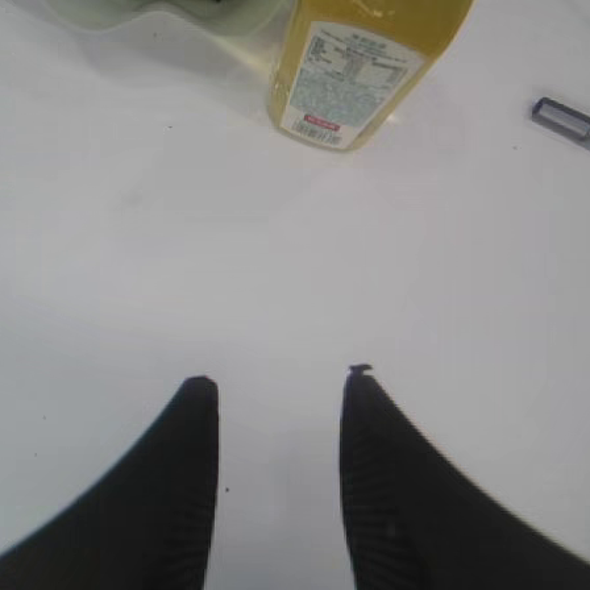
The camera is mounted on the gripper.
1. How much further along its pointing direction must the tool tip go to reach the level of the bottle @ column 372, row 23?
0.134 m
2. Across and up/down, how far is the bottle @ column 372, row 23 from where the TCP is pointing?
right: 0.032 m, up: 0.066 m
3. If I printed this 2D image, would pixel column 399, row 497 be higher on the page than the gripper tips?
no
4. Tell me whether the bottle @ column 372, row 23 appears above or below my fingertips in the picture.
above
